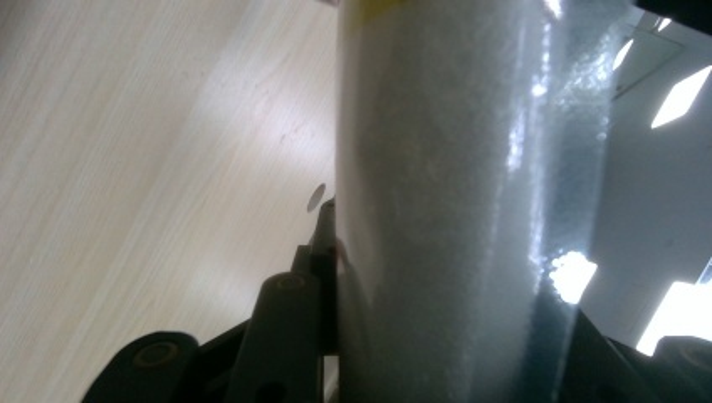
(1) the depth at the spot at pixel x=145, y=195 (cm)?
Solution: 22.9 cm, roughly.
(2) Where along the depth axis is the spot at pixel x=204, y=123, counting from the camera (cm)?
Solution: Its depth is about 24.6 cm.
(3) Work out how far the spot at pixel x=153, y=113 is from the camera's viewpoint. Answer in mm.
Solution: 212 mm from the camera.
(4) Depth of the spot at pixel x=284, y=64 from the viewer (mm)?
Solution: 298 mm, roughly.
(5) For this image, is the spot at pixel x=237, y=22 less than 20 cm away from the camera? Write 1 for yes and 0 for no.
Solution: 0
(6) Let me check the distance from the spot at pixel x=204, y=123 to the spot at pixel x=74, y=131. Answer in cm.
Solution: ~7.9 cm
